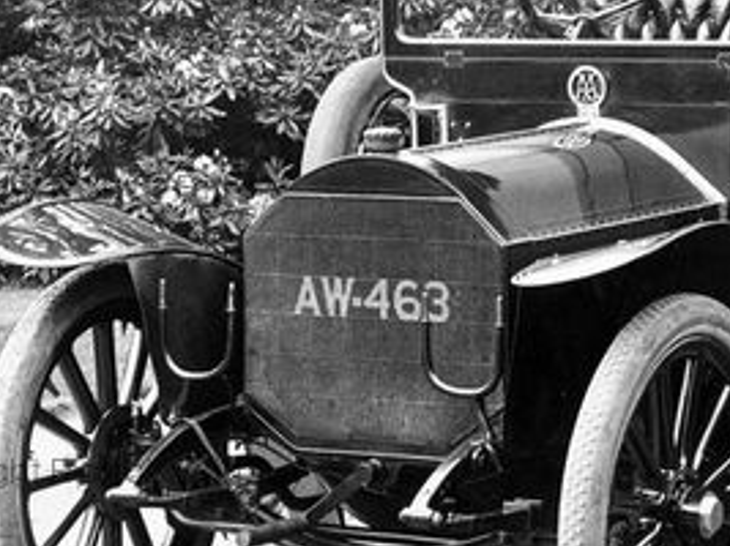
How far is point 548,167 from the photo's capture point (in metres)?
6.35

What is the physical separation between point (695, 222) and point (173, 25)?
7.70m

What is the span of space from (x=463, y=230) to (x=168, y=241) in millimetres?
801

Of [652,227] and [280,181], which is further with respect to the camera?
[280,181]

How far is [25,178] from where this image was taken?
44.6 feet

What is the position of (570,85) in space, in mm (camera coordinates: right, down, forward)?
(521, -476, 6977)

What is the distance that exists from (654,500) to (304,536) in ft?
2.89

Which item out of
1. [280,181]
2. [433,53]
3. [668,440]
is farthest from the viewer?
[280,181]

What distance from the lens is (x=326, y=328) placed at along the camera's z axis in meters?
6.26

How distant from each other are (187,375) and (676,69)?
1.47 metres

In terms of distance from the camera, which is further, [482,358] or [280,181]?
[280,181]

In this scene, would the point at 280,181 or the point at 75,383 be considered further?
the point at 280,181

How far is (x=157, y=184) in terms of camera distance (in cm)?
1353

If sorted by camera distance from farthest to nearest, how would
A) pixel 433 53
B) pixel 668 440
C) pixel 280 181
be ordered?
1. pixel 280 181
2. pixel 433 53
3. pixel 668 440

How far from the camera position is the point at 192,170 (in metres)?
13.6

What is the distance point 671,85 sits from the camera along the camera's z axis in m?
6.83

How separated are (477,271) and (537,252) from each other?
164 mm

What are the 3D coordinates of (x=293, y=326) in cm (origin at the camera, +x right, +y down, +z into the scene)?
(-16, 12, 630)

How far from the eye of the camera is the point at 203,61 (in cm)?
1360

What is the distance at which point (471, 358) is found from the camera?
6.06m

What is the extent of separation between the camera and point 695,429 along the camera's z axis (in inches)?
245

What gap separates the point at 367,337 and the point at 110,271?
0.72 meters

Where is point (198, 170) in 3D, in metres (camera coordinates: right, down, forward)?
(-0.81, -0.50, 13.51)
